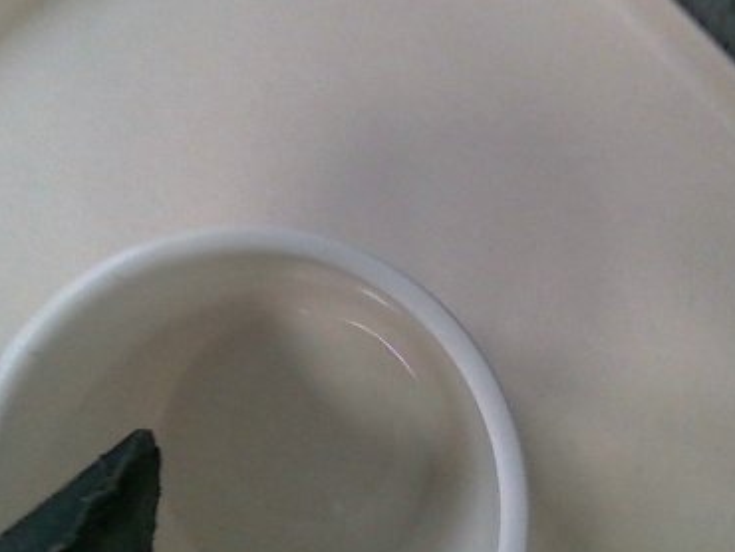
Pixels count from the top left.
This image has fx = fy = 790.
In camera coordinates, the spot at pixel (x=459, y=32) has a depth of 23.1 cm.
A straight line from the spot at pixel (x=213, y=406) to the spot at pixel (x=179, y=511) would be 2.9 cm long.
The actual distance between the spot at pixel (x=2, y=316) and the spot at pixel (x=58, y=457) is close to 8.5 cm.
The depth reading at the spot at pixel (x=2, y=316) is 22.3 cm.
